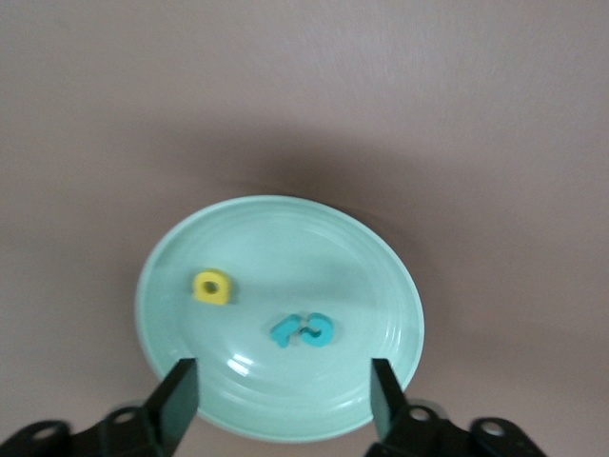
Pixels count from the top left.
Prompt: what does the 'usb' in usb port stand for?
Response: universal serial bus

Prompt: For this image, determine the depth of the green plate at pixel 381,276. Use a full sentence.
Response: The photo places the green plate at pixel 381,276 at a depth of 25.1cm.

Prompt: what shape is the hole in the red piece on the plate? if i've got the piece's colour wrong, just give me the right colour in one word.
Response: yellow

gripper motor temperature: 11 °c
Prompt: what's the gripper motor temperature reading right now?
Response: 11 °c

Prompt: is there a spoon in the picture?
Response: no, there's no spoon

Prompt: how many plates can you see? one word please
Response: one

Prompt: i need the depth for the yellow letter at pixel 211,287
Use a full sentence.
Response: Measured from the camera, the yellow letter at pixel 211,287 is 26.8cm away.

